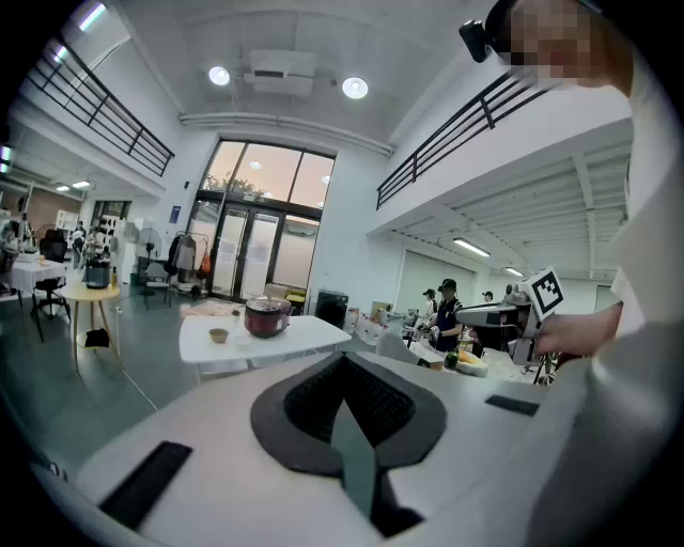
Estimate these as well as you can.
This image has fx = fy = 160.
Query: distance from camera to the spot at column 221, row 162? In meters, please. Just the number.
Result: 3.307
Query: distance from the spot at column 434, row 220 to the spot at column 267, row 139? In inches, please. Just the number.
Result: 188.2
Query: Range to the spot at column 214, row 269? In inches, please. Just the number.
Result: 136.0
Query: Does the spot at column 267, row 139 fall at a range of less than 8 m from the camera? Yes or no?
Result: Yes
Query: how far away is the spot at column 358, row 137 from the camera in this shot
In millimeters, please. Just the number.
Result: 3447
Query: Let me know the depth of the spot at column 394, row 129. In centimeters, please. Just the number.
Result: 326.7
